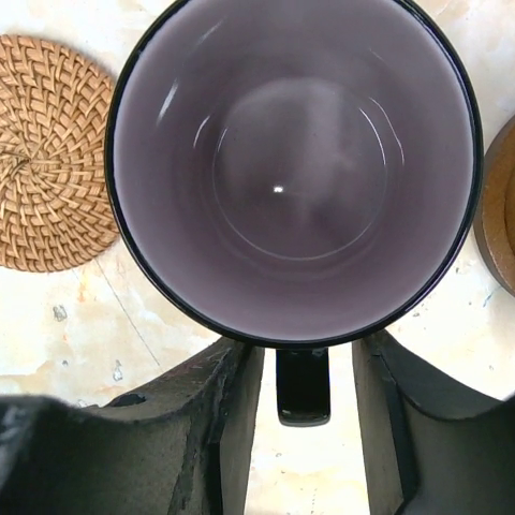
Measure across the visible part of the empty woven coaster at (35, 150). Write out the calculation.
Real size ≈ 9.7 cm
Edges: (47, 40), (47, 271)
Size in pixels = 271 − 40 = 231 px
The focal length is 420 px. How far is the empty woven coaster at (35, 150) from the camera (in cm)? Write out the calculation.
Depth = focal length × real size ÷ size in pixels = 420 × 9.7 ÷ 231 = 17.6 cm
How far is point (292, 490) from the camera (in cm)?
21.6
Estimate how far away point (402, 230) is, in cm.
12.3
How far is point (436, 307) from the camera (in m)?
0.20
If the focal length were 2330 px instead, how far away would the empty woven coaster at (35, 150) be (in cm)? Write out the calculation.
Depth = focal length × real size ÷ size in pixels = 2330 × 9.7 ÷ 231 = 97.8 cm
